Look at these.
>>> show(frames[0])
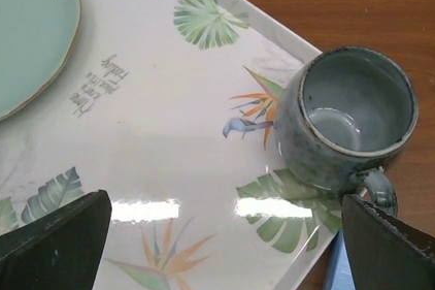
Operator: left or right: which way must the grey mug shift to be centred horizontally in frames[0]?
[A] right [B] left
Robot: B
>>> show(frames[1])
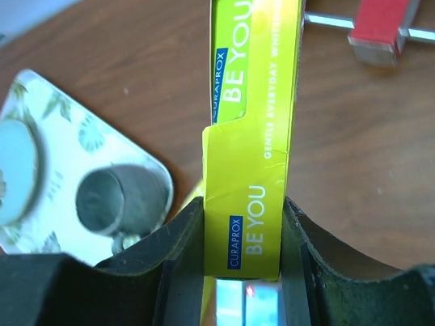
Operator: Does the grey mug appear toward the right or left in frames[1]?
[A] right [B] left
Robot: B
